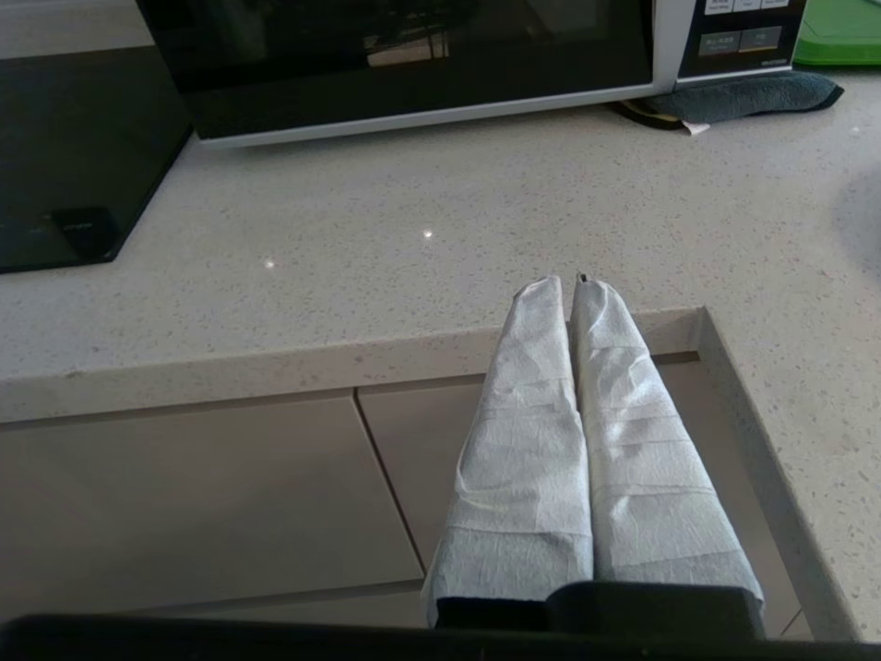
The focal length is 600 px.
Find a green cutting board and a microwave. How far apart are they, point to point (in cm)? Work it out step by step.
Green cutting board: at (856, 34), depth: about 54.8 cm
Microwave: at (294, 66), depth: about 42.4 cm
Offset in the image plane: about 48.8 cm
Depth offset = 54.8 - 42.4 = 12.4 cm
Distance = sqrt(offset in the image plane^2 + depth offset^2) = sqrt(48.8^2 + 12.4^2) = 50.4 cm
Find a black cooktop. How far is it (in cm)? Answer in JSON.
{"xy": [52, 133], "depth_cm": 55.8}
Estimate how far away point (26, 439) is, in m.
0.358
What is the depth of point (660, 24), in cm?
42.5
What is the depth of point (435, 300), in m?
0.365
